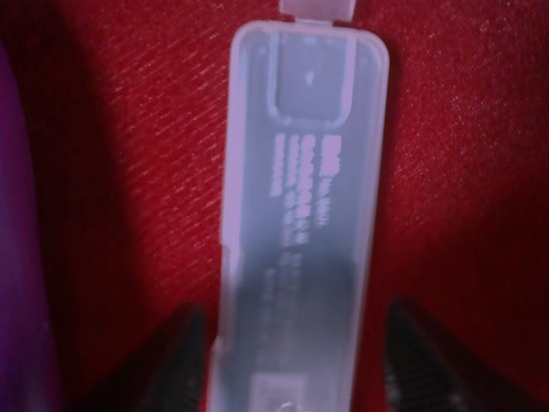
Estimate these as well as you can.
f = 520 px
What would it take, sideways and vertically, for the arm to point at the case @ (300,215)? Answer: 0.1 in right, 1.1 in up
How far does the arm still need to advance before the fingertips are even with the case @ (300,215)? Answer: 0.3 in
